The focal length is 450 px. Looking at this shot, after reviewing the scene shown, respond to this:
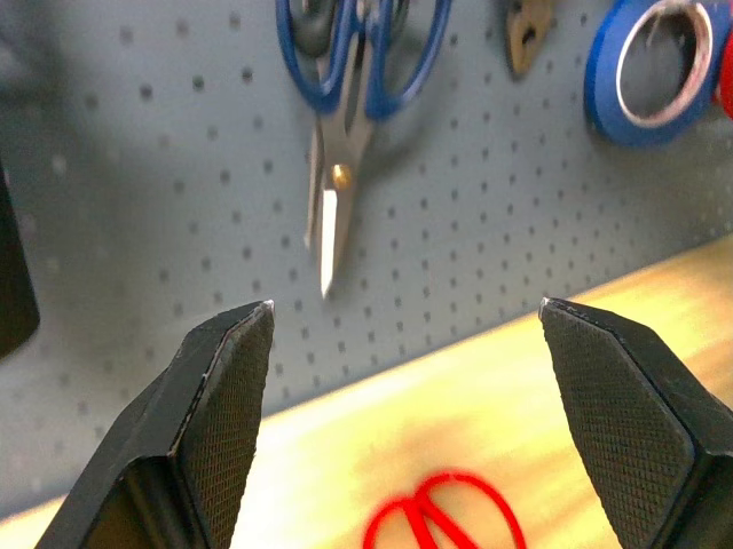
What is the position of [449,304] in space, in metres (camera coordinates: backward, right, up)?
(-0.370, 0.068, -0.023)

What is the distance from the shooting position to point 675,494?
0.061m

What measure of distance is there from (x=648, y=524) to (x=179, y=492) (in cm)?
6.8

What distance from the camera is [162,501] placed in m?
0.060

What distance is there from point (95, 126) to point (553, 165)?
0.981 ft

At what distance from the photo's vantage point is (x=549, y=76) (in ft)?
0.999

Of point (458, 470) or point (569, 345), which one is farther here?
point (458, 470)

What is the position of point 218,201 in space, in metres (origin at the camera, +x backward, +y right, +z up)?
(-0.262, -0.086, 0.044)

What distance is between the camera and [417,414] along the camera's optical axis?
0.333 m

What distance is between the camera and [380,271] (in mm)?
331

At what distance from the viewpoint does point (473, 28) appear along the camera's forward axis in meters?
0.269

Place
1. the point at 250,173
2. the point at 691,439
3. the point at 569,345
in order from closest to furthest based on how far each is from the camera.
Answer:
the point at 691,439, the point at 569,345, the point at 250,173

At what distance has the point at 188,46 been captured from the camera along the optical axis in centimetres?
22.2

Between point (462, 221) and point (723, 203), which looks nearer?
point (462, 221)

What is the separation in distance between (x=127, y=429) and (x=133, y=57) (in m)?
0.215

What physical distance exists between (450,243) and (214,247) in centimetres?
16.7

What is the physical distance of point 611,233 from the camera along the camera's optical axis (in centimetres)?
40.2

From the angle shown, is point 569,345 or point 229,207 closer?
point 569,345

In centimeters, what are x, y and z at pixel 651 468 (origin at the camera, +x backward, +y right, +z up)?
(-6.6, 4.2, -2.8)

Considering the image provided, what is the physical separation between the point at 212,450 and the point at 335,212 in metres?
0.198

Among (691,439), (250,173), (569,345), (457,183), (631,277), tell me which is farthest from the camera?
(631,277)

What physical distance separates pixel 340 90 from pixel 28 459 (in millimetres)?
325

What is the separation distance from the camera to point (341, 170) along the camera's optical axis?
0.241 meters
